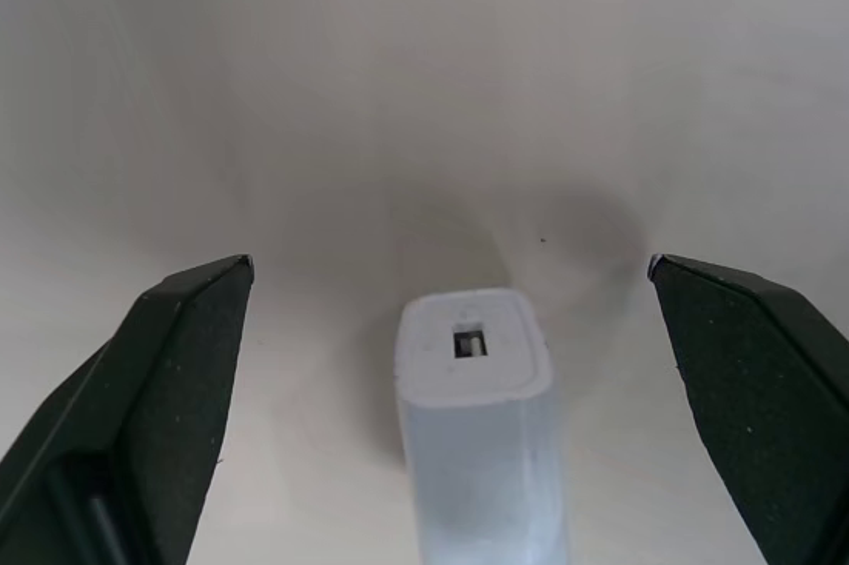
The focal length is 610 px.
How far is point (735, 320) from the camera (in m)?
0.079
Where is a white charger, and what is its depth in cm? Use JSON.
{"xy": [476, 393], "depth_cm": 8.8}
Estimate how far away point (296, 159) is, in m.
0.107
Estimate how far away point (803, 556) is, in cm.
6.7
